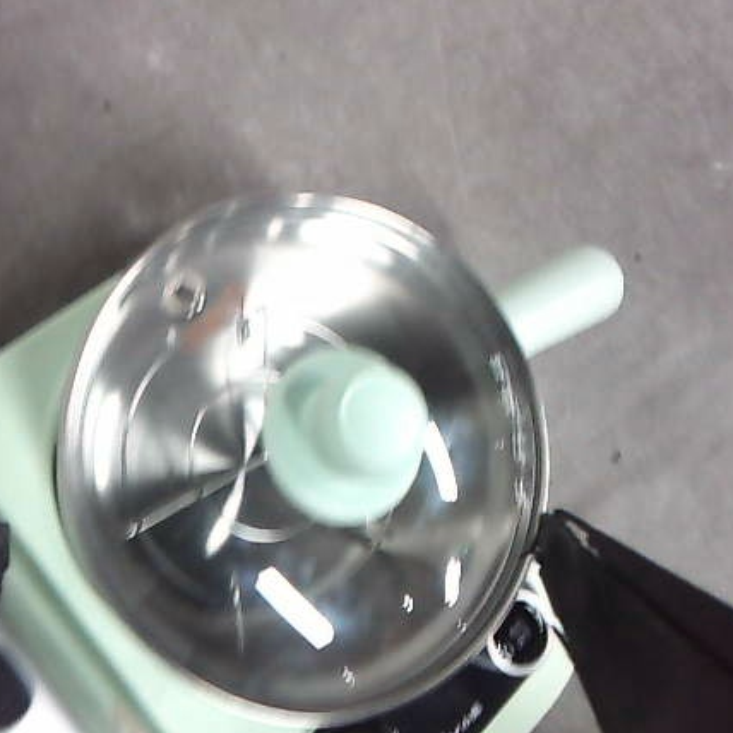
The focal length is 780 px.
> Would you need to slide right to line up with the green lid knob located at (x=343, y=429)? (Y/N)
Y
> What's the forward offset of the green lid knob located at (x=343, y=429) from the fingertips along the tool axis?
Depth-wise, along the approach, the green lid knob located at (x=343, y=429) lies in front of the fingers by 75 millimeters.
